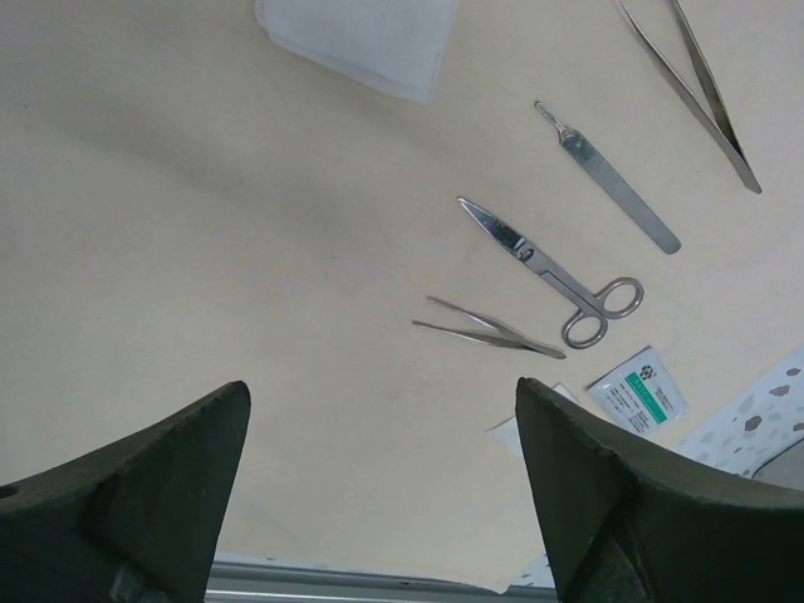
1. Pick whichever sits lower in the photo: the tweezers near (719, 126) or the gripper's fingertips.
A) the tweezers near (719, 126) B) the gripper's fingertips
B
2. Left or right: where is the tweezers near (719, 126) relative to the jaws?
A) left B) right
B
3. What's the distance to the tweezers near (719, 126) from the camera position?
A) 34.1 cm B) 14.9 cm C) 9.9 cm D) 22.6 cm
D
